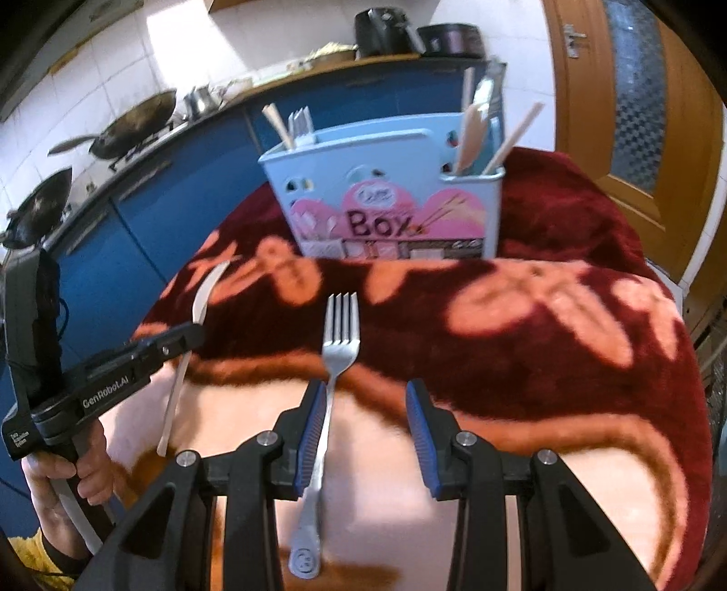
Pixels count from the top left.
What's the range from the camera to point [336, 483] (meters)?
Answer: approximately 0.126 metres
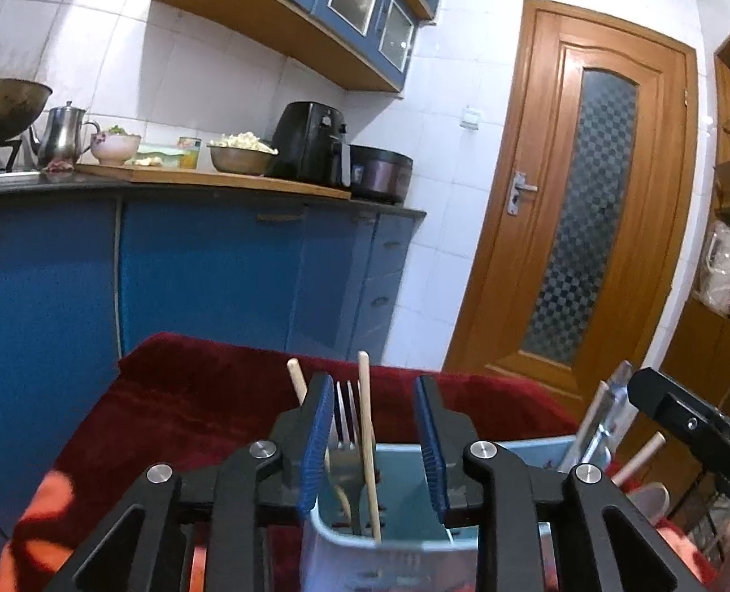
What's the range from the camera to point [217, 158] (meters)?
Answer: approximately 0.825 metres
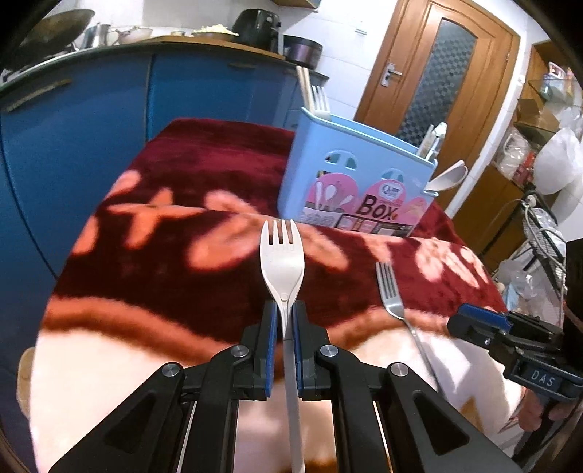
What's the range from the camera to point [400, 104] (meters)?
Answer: approximately 1.079 metres
